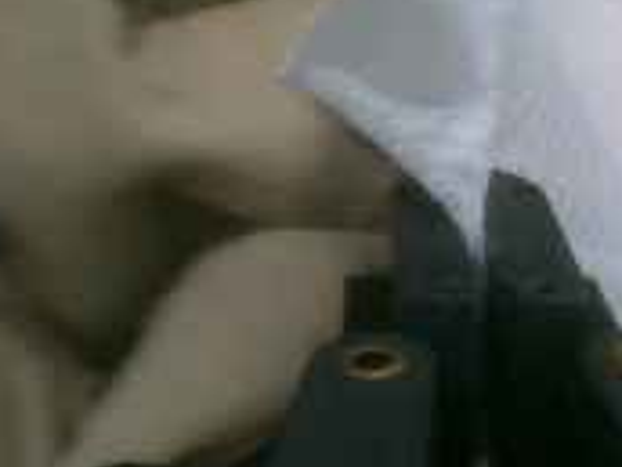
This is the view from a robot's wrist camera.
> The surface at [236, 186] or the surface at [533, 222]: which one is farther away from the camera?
the surface at [236, 186]
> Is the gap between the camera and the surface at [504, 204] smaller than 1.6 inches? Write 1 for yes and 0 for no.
0
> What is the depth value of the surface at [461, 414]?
3.0 inches
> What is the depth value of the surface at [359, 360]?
2.8 inches
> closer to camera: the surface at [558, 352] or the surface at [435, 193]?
the surface at [558, 352]
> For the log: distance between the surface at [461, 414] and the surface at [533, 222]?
1.0 inches
